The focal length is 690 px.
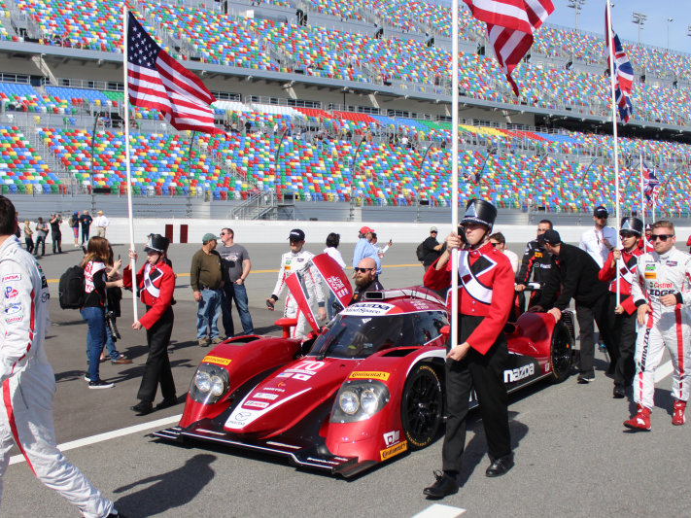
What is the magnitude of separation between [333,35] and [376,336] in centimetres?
4582

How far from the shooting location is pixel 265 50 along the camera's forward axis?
1729 inches

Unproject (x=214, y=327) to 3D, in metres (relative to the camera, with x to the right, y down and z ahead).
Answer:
(-1.93, 1.00, 10.18)

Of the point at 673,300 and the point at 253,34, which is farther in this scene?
the point at 253,34

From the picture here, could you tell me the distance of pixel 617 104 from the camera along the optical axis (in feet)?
39.3

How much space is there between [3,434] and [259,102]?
133 feet

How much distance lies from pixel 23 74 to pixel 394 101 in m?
24.0

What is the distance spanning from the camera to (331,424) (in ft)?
15.6

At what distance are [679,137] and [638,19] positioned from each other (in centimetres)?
1883

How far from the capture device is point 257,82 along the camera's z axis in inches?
1712

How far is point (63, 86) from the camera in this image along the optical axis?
35803mm

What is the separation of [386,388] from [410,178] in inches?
1322

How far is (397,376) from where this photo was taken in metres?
4.90

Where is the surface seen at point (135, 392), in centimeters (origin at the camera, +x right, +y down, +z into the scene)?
(-218, 138, 717)

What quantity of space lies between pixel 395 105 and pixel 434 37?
9.39m

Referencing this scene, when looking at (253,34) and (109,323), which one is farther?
(253,34)

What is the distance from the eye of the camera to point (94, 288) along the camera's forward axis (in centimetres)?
757

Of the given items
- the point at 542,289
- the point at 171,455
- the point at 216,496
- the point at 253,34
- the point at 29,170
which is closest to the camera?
the point at 216,496

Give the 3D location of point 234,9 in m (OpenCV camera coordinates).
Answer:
(-7.52, -16.95, 46.90)

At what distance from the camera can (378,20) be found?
53170 millimetres

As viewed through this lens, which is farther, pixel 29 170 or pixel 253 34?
pixel 253 34

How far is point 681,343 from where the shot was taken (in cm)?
569

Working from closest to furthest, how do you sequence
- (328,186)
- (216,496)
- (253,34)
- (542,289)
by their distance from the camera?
1. (216,496)
2. (542,289)
3. (328,186)
4. (253,34)
